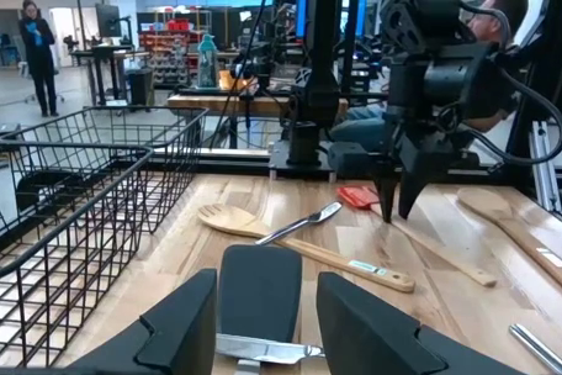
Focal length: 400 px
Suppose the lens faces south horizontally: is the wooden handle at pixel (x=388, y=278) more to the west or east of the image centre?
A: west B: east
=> A: west
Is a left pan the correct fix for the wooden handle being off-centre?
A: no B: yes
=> A: no
